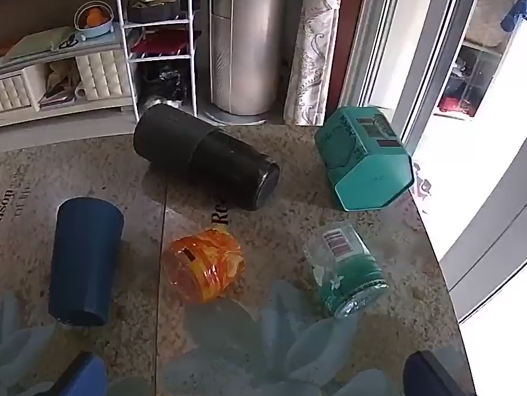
If someone pokes the left side of the black cylinder at (193, 150) from the camera's perspective, does it slide farther or closer with respect to the blue cup?
Answer: farther
Measuring distance in pixels from the image's bottom edge, which of the blue cup or the black cylinder at (193, 150) is farther?
Answer: the black cylinder
Hit the blue cup from its right side, as seen in the image: would it move toward the picture's middle?
Answer: no
